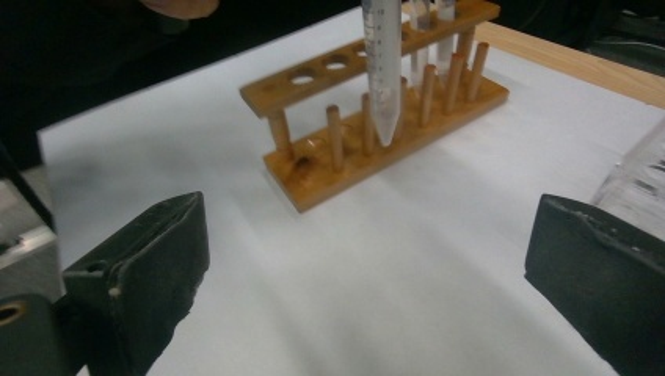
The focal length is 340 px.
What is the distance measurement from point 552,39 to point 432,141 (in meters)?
1.47

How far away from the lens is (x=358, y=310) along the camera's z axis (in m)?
0.22

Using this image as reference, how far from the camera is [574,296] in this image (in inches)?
2.84

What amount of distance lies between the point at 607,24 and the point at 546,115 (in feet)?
5.55

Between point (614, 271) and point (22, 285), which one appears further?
point (22, 285)

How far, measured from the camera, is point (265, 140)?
13.57 inches

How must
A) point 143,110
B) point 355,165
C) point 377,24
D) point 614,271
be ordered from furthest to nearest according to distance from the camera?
point 143,110, point 355,165, point 377,24, point 614,271

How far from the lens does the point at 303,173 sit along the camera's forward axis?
283 millimetres

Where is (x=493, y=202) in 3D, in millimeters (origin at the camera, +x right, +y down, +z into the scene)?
(125, 12, 263)

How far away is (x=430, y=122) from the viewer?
311 millimetres

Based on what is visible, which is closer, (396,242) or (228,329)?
(228,329)

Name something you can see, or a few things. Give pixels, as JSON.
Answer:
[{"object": "wooden rack", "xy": [377, 148]}]

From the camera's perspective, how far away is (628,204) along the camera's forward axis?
0.625 ft

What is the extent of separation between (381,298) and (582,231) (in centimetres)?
16.5

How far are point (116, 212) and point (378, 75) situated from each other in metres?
0.26

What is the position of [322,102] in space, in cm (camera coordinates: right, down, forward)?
(-1.1, -9.5, 38.1)

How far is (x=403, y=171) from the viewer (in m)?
0.29

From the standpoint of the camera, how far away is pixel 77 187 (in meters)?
0.32
